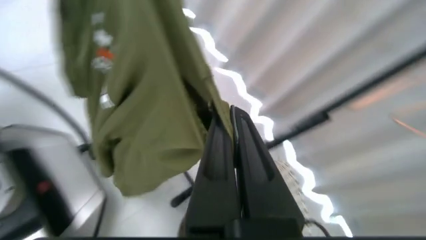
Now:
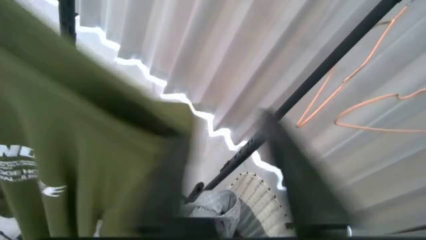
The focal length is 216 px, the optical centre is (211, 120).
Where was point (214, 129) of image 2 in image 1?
[259, 114]
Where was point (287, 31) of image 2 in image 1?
[368, 34]
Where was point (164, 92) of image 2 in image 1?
[220, 66]
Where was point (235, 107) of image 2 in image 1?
[285, 100]
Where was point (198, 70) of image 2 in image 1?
[260, 54]
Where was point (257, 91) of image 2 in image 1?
[313, 90]
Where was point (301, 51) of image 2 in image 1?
[377, 59]
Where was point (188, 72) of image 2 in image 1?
[249, 53]
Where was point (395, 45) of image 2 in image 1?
out of view
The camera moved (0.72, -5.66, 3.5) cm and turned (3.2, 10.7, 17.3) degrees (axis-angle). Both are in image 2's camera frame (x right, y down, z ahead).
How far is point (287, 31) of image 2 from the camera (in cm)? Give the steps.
Match in image 1: (368, 34)
Lens distortion: small
Without the rotation = (368, 34) rotated by (-3.2, -10.7, -17.3) degrees = (285, 23)
Parallax in y = 23 - 31 = -8 px, too small to triangulate
Depth by eye ~ 100.1 cm
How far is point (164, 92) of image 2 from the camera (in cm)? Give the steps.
Match in image 1: (220, 66)
Lens distortion: small
Without the rotation = (220, 66) rotated by (-3.2, -10.7, -17.3) degrees = (165, 84)
Parallax in y = 84 - 92 = -8 px, too small to triangulate
Depth by eye ~ 149.1 cm
